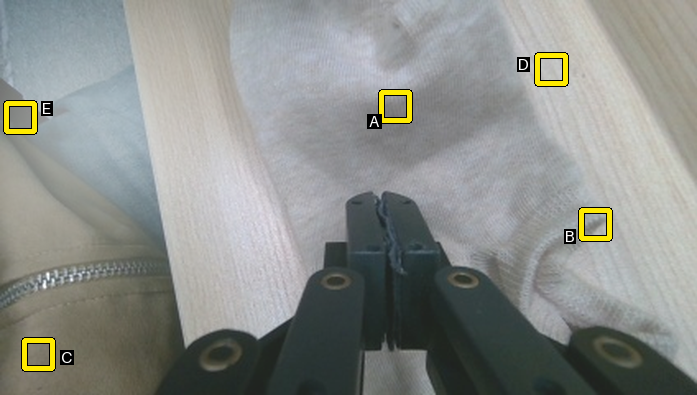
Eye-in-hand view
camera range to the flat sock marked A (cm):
12.6
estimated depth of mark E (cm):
23.7
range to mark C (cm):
13.1
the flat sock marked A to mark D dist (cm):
5.6
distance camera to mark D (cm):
12.4
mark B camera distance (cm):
11.1
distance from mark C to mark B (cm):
19.9
